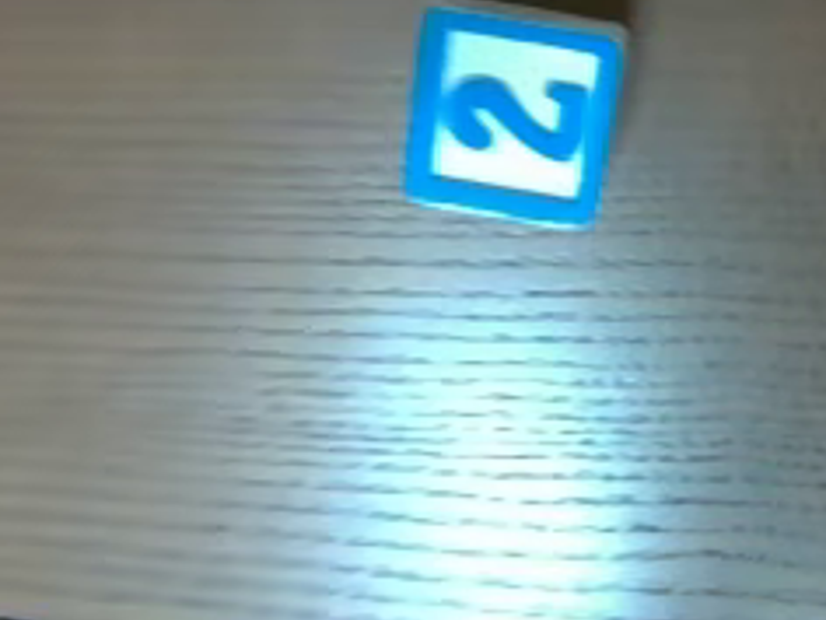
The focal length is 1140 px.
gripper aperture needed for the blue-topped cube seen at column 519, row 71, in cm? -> ~2.8 cm.
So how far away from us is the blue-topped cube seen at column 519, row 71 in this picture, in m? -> ~0.163 m.
